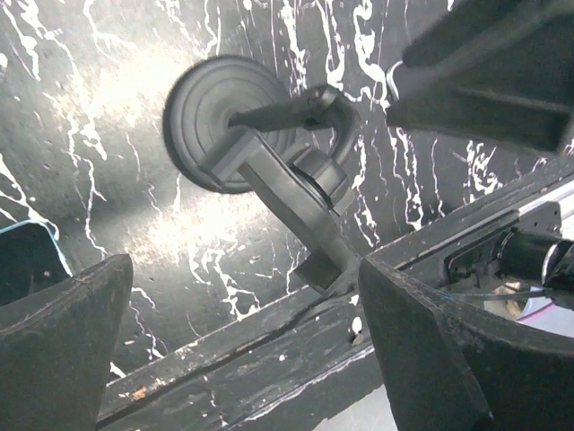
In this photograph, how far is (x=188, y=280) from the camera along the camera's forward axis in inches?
12.96

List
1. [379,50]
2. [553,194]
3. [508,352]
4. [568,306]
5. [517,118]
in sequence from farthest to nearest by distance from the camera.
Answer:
[553,194]
[568,306]
[379,50]
[517,118]
[508,352]

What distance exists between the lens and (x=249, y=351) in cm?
37.0

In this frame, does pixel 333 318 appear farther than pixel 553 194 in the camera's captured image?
No

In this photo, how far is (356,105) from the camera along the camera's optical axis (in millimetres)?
382

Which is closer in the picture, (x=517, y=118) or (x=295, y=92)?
(x=517, y=118)

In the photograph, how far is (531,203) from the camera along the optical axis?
52.7cm

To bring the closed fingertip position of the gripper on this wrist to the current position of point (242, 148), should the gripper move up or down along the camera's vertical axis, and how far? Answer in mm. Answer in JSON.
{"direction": "up", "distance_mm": 43}

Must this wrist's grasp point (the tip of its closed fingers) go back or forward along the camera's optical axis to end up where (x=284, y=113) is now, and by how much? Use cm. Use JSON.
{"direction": "forward", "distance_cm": 8.0}

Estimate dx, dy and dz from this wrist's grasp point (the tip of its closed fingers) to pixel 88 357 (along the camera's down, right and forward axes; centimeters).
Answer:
(2.1, -4.0, -4.3)

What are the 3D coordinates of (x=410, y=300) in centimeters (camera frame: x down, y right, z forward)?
(2.3, 3.3, 10.8)

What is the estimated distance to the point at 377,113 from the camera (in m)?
0.394

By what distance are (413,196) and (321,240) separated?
0.953 feet

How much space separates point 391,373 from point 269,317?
0.860 feet

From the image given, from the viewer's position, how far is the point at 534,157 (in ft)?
1.696

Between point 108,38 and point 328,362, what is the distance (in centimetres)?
36.3

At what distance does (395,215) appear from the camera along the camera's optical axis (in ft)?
1.393

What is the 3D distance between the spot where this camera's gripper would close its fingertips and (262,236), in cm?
20.7

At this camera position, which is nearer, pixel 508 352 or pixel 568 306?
pixel 508 352

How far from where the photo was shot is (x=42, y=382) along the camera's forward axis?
0.081 meters

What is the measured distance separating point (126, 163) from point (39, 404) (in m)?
0.239

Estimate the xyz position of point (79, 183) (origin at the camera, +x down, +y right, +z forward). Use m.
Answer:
(-0.024, -0.156, 0.279)

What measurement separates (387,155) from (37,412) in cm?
37.8

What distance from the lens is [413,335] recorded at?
10.5cm

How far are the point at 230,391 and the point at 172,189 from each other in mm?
201

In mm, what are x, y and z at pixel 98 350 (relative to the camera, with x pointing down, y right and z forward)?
(41, -57, 112)

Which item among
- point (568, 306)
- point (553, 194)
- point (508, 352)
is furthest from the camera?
point (553, 194)
